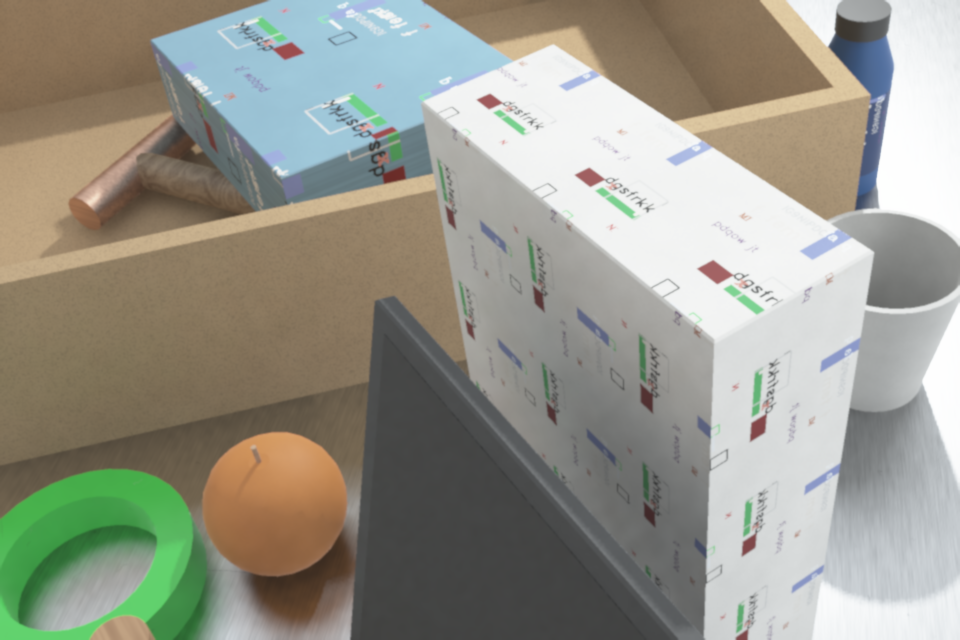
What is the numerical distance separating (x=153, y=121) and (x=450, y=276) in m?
0.378

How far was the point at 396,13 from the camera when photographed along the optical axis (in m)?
0.755

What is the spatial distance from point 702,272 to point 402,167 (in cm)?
35.6

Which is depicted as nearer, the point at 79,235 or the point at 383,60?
the point at 383,60

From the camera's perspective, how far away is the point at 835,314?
12.92 inches

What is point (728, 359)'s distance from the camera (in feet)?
1.017

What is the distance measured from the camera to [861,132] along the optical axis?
22.88 inches

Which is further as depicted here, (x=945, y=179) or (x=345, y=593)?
(x=945, y=179)

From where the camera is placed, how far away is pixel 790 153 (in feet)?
1.906

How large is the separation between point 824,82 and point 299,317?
0.302 metres

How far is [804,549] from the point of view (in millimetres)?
409

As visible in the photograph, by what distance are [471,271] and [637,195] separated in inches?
4.19

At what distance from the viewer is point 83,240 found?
755mm

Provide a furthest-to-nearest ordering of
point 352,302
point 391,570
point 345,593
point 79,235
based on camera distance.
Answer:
point 79,235
point 352,302
point 345,593
point 391,570

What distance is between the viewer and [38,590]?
0.551 metres

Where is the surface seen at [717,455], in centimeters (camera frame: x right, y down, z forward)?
(7.2, 4.1, 33.6)

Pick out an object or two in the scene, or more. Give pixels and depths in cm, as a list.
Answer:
- box [316,92]: 68.1 cm

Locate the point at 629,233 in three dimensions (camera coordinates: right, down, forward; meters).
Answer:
(0.045, -0.026, 0.339)
